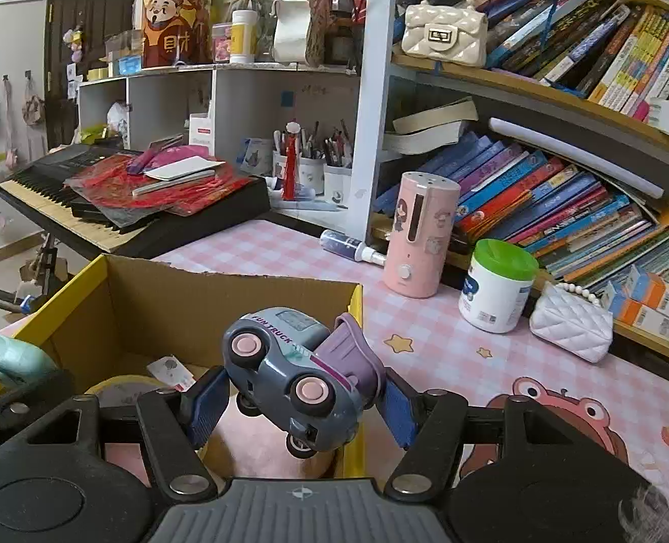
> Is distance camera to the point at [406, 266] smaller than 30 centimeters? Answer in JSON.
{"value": false}
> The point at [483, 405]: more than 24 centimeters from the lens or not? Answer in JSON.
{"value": true}
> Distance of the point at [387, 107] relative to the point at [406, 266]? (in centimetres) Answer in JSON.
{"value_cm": 26.8}
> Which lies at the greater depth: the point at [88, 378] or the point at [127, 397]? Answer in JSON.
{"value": "point at [88, 378]"}
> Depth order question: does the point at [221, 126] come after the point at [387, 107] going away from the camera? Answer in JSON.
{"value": true}
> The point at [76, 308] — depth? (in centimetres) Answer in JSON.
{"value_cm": 26.1}
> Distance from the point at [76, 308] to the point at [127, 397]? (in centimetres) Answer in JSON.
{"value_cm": 10.8}
